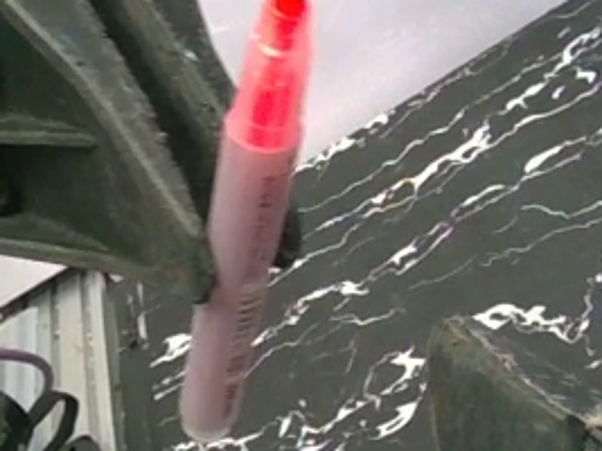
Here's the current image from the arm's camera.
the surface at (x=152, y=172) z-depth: 155 mm
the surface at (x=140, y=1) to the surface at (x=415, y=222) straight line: 457 mm
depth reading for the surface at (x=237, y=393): 180 mm
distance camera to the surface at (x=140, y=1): 177 mm
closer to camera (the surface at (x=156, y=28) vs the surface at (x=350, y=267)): The surface at (x=156, y=28)
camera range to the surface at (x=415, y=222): 622 mm
